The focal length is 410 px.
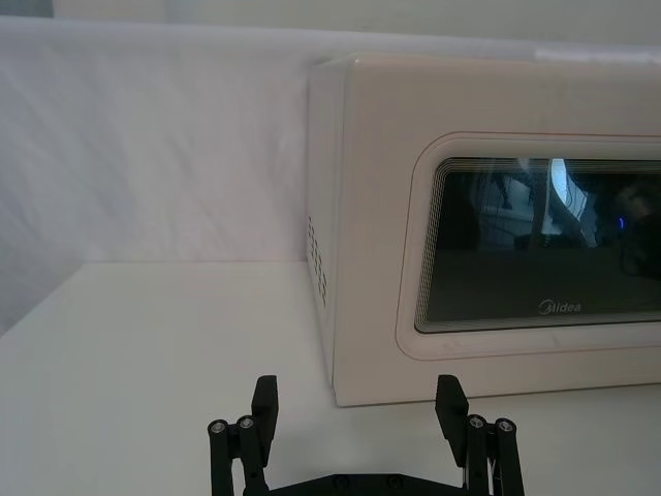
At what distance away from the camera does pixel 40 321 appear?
40.1cm

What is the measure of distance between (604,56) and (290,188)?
1.405 feet

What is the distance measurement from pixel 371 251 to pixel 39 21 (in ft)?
1.474

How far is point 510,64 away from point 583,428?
0.252 metres

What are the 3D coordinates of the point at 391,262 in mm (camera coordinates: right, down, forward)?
(35, 9, 252)

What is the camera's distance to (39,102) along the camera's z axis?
453 millimetres

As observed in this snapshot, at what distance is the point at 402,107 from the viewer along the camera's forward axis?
0.703 feet

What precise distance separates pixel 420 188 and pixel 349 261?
6.0 cm

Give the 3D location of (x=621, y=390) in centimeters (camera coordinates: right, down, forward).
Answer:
(23.3, 11.5, 33.0)

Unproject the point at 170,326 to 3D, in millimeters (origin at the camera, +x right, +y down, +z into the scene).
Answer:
(-161, 77, 402)

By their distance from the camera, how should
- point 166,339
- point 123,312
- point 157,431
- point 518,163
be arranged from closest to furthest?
point 518,163
point 157,431
point 166,339
point 123,312

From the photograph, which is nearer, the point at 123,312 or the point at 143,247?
the point at 123,312

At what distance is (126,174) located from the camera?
494 mm

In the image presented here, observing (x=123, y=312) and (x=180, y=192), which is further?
(x=180, y=192)

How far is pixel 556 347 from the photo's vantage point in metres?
0.301

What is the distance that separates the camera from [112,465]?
0.252 m

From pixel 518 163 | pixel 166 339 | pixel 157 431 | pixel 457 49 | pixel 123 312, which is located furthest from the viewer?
pixel 457 49

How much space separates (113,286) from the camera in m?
0.472

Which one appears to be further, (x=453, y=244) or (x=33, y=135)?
(x=33, y=135)

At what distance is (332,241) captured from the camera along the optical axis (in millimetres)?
272

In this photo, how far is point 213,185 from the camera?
1.679 feet

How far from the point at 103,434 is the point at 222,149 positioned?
33.1cm

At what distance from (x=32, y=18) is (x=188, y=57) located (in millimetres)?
161
